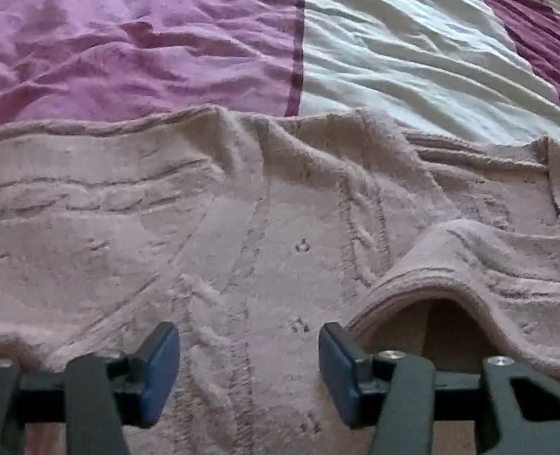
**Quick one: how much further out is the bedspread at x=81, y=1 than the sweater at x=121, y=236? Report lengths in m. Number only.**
0.18

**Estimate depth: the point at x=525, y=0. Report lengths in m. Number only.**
0.75

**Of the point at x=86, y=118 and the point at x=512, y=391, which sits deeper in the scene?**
point at x=86, y=118

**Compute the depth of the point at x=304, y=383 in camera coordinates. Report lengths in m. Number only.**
0.20

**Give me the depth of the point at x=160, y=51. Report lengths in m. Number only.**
0.37

